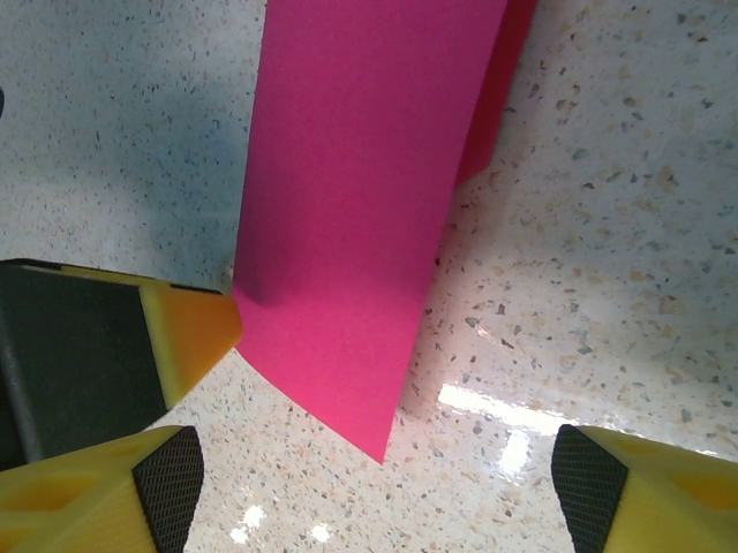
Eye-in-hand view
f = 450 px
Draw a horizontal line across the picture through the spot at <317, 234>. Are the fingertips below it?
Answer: yes
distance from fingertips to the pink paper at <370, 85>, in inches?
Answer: 4.1
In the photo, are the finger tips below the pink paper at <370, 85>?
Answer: yes
